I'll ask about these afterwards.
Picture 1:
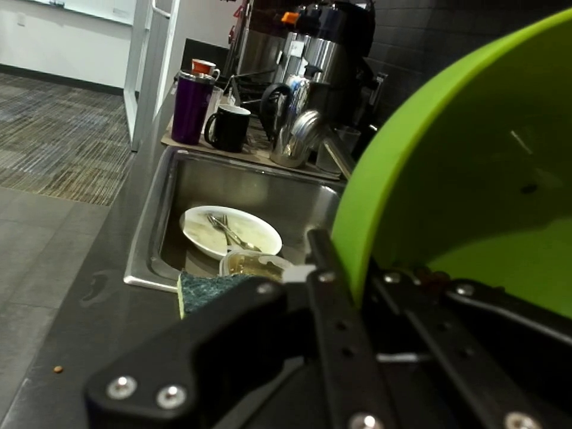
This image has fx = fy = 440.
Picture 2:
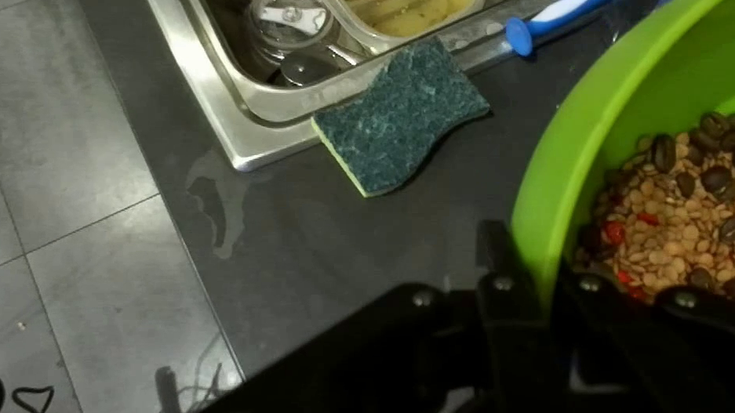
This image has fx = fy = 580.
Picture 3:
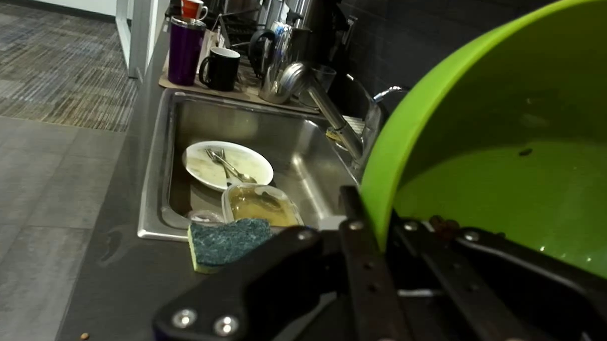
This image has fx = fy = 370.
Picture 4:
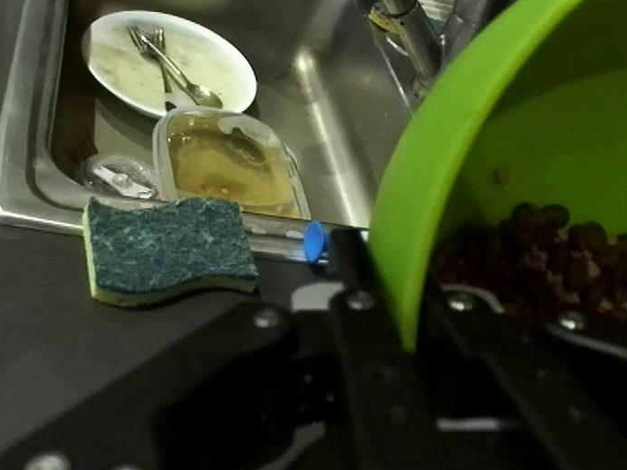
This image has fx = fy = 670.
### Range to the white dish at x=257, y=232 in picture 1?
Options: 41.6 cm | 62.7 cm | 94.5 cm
94.5 cm

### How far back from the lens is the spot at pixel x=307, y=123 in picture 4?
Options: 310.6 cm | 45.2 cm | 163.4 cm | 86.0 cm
86.0 cm

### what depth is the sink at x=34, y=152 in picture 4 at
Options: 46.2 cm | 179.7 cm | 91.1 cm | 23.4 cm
46.2 cm

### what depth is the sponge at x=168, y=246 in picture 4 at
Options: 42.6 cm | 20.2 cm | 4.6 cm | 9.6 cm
42.6 cm

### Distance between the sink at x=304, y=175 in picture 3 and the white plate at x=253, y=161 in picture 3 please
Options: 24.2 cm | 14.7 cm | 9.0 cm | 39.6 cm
14.7 cm

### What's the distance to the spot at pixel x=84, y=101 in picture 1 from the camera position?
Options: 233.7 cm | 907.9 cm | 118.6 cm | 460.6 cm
460.6 cm

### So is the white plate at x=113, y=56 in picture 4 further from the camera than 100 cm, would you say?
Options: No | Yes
No

